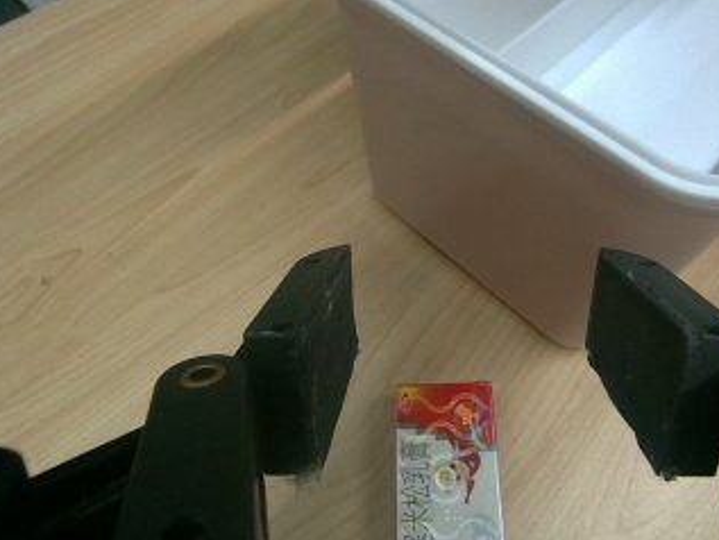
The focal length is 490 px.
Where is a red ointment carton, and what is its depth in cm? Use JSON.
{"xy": [447, 466], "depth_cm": 18.7}
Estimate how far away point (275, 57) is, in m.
0.319
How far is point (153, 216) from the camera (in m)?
0.264
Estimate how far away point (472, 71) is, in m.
0.136
